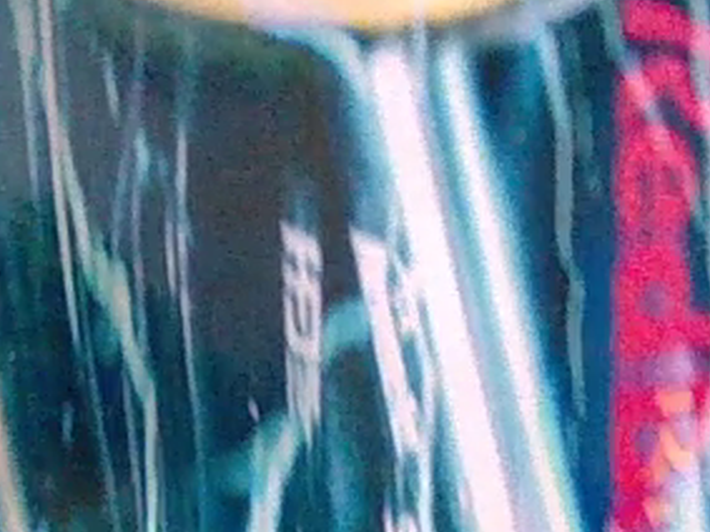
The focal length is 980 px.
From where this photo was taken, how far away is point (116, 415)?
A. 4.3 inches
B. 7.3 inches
A.
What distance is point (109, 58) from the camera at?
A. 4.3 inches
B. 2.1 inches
A.
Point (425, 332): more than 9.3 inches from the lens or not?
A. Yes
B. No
B.
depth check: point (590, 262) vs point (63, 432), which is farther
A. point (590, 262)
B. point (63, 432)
A.
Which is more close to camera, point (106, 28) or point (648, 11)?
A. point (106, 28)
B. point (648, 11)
A.
